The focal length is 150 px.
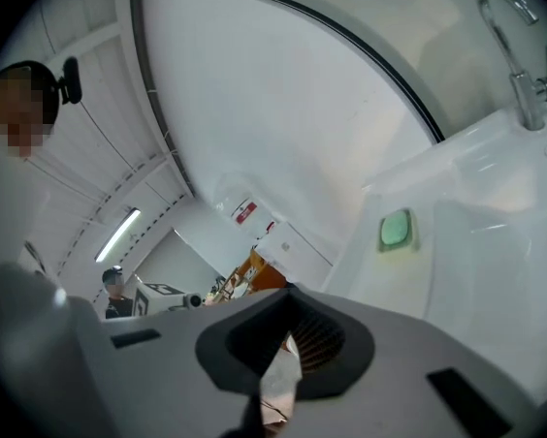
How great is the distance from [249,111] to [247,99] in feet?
0.192

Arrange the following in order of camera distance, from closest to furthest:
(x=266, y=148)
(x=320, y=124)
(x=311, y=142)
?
(x=320, y=124), (x=311, y=142), (x=266, y=148)

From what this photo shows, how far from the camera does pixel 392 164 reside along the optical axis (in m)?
0.332

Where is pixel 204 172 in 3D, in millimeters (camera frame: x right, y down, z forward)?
(-916, -610, 1803)

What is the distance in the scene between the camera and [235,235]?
11.571 feet

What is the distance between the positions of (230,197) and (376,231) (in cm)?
101.9

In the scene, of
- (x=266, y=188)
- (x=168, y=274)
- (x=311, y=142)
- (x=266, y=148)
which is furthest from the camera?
(x=168, y=274)

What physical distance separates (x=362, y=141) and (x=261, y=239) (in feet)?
3.268

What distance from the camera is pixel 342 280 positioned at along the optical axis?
0.902 ft

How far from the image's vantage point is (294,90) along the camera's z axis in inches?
14.62

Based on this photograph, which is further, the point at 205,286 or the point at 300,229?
the point at 205,286

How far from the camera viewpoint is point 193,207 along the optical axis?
11.557 feet

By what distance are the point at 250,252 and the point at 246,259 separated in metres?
0.181

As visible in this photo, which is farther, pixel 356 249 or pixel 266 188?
pixel 266 188

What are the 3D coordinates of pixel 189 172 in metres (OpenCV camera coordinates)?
(-1.619, -0.870, 2.580)

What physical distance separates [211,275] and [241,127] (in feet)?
12.423

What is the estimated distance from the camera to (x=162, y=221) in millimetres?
3359

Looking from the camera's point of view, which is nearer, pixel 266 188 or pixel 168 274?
pixel 266 188

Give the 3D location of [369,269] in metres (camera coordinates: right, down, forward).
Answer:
(0.192, 0.105, 0.252)

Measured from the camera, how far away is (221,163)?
120.6cm

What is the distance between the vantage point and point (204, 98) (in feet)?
2.271

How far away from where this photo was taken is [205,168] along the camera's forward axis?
1643 millimetres

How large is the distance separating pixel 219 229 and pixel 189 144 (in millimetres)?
2338
